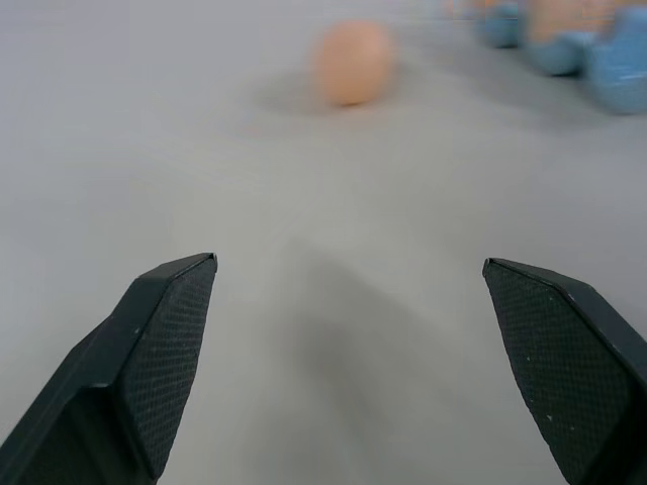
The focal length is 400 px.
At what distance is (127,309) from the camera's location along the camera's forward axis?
0.219ft

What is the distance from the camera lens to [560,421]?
0.070 metres

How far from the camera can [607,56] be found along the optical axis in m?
0.200

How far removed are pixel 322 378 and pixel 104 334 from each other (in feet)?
0.210

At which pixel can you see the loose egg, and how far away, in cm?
(353, 63), 20.0 cm

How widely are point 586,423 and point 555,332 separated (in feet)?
0.051

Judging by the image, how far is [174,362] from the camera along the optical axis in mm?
74

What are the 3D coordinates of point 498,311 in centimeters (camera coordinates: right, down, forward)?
(4.2, 1.6, 9.5)

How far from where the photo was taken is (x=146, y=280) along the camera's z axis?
74 mm

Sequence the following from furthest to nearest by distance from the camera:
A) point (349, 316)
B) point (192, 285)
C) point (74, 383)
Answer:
point (349, 316) > point (192, 285) > point (74, 383)

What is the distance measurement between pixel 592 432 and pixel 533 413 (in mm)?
16

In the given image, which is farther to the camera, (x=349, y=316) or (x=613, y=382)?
(x=349, y=316)

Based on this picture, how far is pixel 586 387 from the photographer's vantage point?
6.5cm

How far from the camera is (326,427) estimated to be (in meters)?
0.100

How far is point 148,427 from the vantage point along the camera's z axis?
2.50 inches

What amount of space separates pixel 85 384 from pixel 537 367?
79 mm

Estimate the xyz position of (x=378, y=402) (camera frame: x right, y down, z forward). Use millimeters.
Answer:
(15, 42, 106)

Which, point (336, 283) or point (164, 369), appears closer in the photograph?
point (164, 369)
